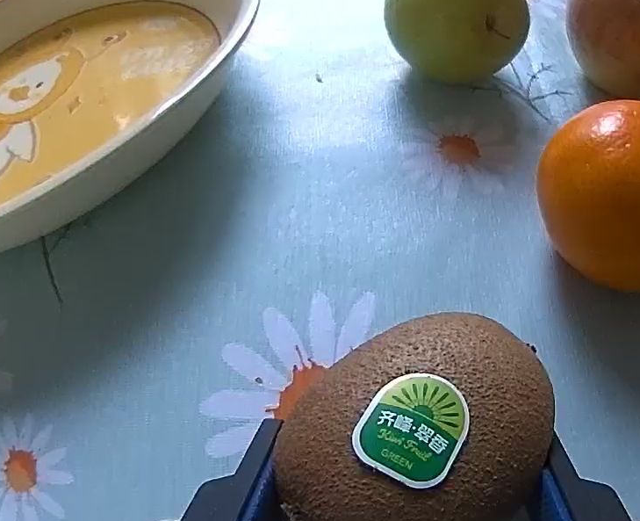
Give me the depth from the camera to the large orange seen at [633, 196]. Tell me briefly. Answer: 4.5 inches, roughly.
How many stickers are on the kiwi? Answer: Just one.
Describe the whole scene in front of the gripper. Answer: A brown kiwi with a green sticker sits at the gripper's dark jaws, above a pale blue tablecloth printed with white daisies. A white bowl with a yellowish inside and a cartoon animal design is at the upper left. An orange, a yellow-green fruit and another pale, partly visible round fruit are at the upper right.
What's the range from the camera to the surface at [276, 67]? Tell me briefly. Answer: 8.7 inches.
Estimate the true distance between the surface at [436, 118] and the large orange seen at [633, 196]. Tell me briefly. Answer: 3.6 inches or so.
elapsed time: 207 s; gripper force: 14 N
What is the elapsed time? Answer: 207 s
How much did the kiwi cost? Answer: I can't tell the kiwi's price from the photo.
